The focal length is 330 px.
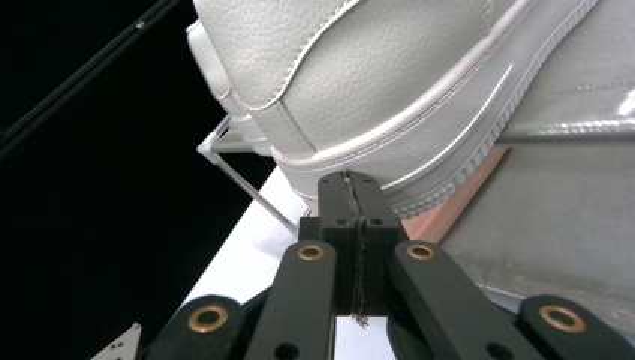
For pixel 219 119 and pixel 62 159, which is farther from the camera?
pixel 219 119

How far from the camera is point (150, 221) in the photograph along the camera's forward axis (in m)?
1.11

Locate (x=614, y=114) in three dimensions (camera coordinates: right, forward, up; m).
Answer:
(0.102, 0.110, 0.022)

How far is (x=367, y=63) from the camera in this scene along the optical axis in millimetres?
92

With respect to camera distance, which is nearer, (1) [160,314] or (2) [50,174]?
(2) [50,174]

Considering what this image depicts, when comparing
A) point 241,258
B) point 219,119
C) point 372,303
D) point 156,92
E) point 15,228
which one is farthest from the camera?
point 219,119

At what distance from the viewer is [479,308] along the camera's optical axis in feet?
0.18

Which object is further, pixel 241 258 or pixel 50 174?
pixel 50 174

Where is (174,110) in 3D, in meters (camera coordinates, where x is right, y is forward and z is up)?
(-0.491, 1.124, 0.245)

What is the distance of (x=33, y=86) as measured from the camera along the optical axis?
35.05 inches

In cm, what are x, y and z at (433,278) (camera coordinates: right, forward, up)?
(2.3, 6.3, -1.9)

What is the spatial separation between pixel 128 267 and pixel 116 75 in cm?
62.3

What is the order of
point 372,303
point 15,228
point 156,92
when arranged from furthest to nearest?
point 156,92
point 15,228
point 372,303

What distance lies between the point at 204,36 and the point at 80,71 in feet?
3.32

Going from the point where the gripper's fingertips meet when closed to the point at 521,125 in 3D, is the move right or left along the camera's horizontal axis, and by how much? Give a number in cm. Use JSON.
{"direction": "right", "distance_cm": 6.5}

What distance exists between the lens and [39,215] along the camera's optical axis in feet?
3.02

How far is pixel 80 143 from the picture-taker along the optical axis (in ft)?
3.16

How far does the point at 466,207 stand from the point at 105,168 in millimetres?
1062

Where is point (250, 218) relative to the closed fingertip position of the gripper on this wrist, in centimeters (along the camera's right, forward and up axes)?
(-12.7, 47.7, -5.9)

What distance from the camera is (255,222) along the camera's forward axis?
573mm

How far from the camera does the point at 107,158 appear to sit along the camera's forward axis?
1.01m

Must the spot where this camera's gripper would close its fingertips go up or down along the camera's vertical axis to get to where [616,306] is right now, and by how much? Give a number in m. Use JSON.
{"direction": "down", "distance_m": 0.077}

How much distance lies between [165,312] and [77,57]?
2.912 ft

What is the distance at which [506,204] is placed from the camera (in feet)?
1.02

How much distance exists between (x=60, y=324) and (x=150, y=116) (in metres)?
0.69

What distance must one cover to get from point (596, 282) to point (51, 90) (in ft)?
3.99

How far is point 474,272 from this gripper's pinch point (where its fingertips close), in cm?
23.2
